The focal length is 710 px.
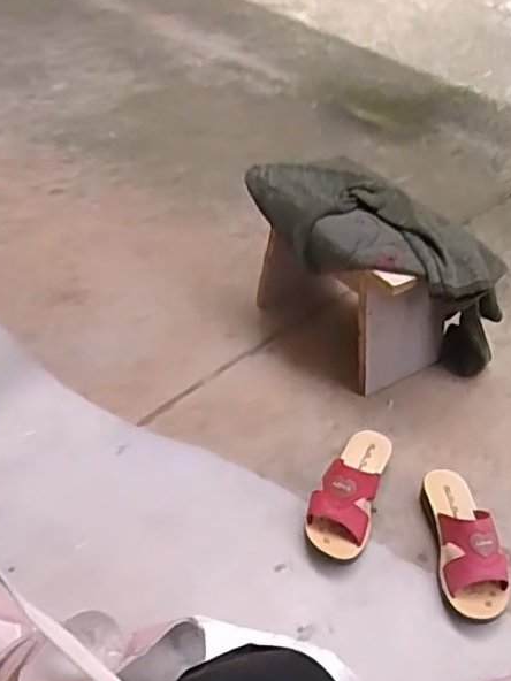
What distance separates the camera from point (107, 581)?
34.91 inches

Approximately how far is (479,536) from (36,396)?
0.69 meters

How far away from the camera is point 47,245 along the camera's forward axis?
1.43 meters

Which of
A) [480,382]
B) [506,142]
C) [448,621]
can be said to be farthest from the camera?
[506,142]

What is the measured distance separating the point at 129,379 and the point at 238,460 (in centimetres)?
24.7

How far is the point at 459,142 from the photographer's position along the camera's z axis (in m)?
1.78

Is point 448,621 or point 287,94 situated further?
point 287,94

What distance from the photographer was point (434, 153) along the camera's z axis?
5.747 ft

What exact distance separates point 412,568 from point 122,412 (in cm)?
52.0

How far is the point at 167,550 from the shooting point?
915mm

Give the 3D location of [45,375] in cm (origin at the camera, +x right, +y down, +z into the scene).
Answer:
(-33.2, 6.0, 112.6)

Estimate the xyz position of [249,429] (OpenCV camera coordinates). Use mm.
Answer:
(-9, 139, 1068)

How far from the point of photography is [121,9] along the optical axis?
2.40 metres

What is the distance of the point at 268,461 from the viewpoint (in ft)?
3.37

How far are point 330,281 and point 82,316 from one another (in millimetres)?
451

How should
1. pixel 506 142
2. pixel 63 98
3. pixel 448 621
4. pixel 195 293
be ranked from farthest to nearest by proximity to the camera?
pixel 63 98 > pixel 506 142 > pixel 195 293 > pixel 448 621

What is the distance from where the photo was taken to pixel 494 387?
1168mm

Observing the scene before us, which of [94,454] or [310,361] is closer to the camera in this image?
[94,454]

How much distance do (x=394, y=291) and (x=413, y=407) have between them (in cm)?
21.9

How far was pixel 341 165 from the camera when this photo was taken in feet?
3.99

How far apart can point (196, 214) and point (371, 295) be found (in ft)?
2.07

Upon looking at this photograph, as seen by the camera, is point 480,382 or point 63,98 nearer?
point 480,382

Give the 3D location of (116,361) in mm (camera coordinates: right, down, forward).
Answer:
(-230, 41, 1186)
